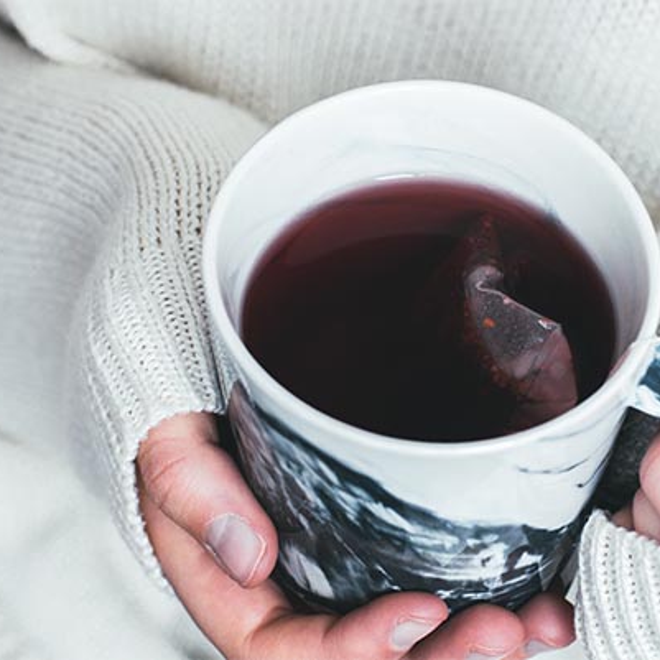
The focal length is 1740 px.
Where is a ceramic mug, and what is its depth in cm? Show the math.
Position in the image: (432, 486)
Edges: (417, 590), (446, 86)
Size in pixels = √((446 - 417)² + (590 - 86)²) = 505 px
Real size ≈ 10.1 cm
Depth = focal length × real size / size in pixels = 1740 × 10.1 / 505 = 34.8 cm
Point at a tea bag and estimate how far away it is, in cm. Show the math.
Position in the image: (501, 331)
Edges: (455, 249), (548, 418)
Size in pixels = √((548 - 455)² + (418 - 249)²) = 193 px
Real size ≈ 3.8 cm
Depth = focal length × real size / size in pixels = 1740 × 3.8 / 193 = 34.3 cm
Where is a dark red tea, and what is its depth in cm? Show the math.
Position in the image: (407, 305)
Edges: (246, 305), (611, 311)
Size in pixels = √((611 - 246)² + (311 - 305)²) = 365 px
Real size ≈ 7.5 cm
Depth = focal length × real size / size in pixels = 1740 × 7.5 / 365 = 35.8 cm
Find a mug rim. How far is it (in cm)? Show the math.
Position in the image: (412, 445)
Edges: (201, 264), (659, 316)
Size in pixels = √((659 - 201)² + (316 - 264)²) = 461 px
Real size ≈ 8.5 cm
Depth = focal length × real size / size in pixels = 1740 × 8.5 / 461 = 32.1 cm
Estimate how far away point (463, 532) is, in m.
0.34
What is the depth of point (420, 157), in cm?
37.1
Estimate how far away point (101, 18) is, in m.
0.49
